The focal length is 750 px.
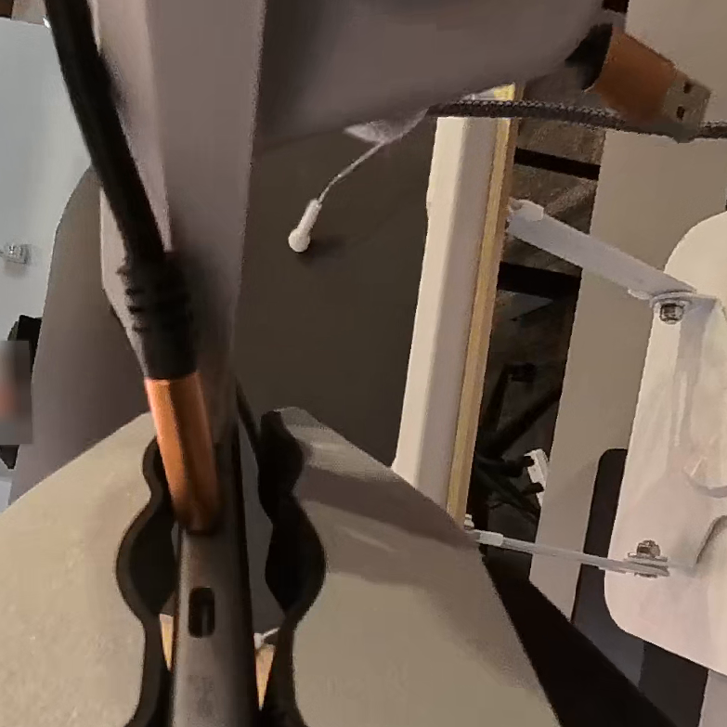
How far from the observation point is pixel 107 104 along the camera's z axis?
8.0 centimetres

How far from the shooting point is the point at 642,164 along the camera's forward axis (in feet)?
1.807

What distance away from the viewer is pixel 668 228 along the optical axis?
50.6cm

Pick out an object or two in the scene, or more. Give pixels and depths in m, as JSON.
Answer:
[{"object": "loose copper plug", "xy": [650, 81], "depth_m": 0.159}, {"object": "slim grey hub", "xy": [212, 707], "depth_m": 0.065}]

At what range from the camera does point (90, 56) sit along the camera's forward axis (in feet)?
0.257

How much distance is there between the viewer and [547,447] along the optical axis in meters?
2.097

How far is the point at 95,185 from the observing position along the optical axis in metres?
0.505

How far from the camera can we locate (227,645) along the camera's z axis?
0.242 feet

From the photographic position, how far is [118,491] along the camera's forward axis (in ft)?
0.324
